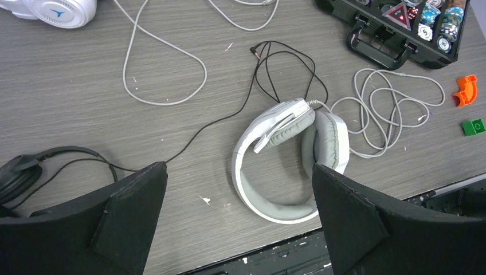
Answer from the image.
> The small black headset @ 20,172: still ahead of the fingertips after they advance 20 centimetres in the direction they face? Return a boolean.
False
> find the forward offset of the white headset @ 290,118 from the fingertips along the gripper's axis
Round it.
~18 centimetres.
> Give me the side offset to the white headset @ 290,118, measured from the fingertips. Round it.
Right 8 centimetres.
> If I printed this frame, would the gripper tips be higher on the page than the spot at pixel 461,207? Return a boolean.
True.
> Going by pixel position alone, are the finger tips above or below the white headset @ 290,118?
Below.
